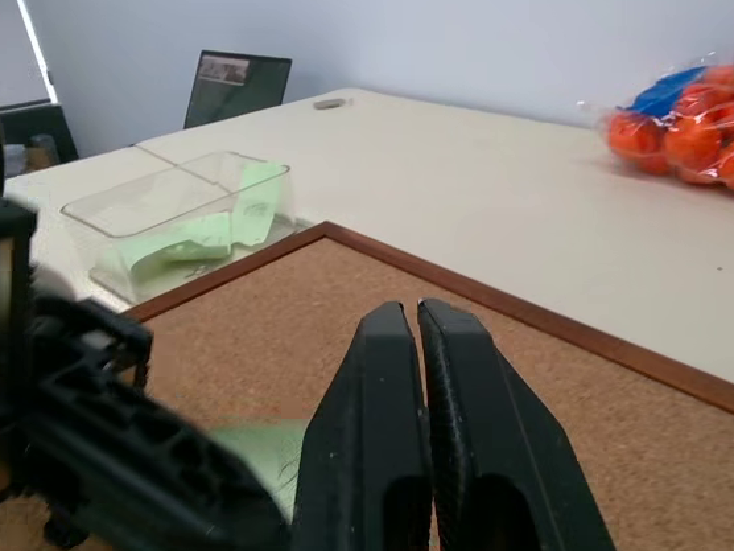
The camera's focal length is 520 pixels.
What's the camera's distance to the spot at pixel 596,341?
A. 10.3 inches
B. 14.6 inches
A. 10.3 inches
What's the camera's distance to the spot at pixel 280,268?
A. 27.8 inches
B. 13.9 inches
B. 13.9 inches
What's the camera's distance to the spot at pixel 732,492?
A. 12.5 inches
B. 7.4 inches
B. 7.4 inches
What's the camera's distance to the spot at pixel 61,375?
A. 2.9 inches
B. 4.9 inches
B. 4.9 inches
